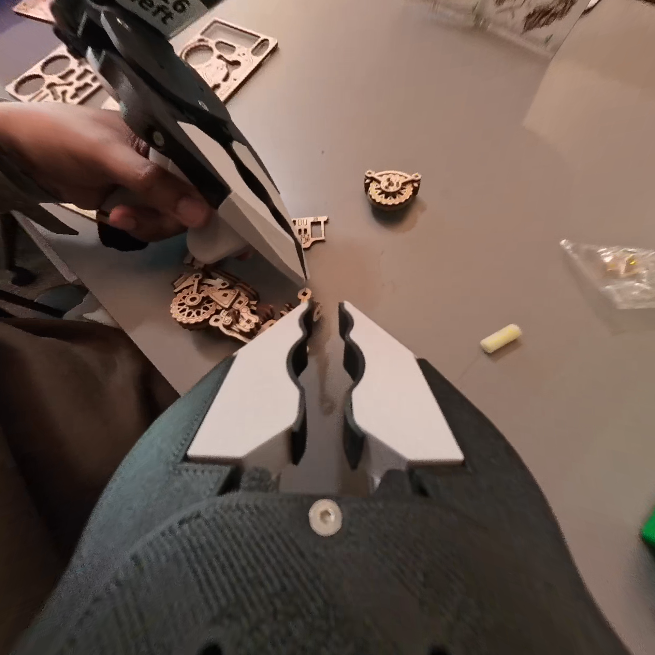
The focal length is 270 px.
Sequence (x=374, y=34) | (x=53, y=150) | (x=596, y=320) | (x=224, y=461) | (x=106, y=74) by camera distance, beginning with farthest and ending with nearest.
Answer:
1. (x=374, y=34)
2. (x=596, y=320)
3. (x=53, y=150)
4. (x=106, y=74)
5. (x=224, y=461)

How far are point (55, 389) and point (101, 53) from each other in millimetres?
186

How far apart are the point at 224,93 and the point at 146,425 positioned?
1.028 ft

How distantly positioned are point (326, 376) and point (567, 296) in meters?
0.18

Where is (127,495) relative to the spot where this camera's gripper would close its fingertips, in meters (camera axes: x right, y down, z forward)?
(-0.041, 0.049, -0.096)

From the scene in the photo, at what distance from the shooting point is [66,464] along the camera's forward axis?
0.15 metres

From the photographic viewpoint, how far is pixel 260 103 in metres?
0.27

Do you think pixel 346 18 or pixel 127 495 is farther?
pixel 346 18

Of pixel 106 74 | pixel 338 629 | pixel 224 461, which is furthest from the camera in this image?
pixel 106 74

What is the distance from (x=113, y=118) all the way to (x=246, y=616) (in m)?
0.23

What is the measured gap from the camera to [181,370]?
19.9 centimetres

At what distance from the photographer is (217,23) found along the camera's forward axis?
31.1cm

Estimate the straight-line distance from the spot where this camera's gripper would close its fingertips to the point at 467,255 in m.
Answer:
0.13

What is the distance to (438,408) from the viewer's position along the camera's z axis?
2.99 inches

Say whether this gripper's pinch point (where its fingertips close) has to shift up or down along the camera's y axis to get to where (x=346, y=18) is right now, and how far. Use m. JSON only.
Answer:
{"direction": "up", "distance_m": 0.328}

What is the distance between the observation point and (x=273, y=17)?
31.2 centimetres

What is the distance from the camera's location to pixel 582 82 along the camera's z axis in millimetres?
256

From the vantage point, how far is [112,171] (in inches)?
6.03

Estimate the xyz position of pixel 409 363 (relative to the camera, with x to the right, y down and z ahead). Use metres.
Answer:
(0.027, 0.012, 0.091)

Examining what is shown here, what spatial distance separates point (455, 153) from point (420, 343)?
0.18m

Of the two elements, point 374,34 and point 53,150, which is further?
point 374,34

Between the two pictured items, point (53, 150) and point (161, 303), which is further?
point (161, 303)

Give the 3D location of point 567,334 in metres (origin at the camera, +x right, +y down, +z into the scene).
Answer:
(0.166, 0.005, 0.191)

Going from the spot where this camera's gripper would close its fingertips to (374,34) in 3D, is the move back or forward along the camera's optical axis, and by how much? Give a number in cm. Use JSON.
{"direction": "forward", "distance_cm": 14.1}

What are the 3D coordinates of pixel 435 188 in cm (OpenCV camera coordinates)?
(9.1, -11.8, 23.3)

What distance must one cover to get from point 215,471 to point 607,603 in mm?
227

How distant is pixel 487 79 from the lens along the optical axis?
0.27m
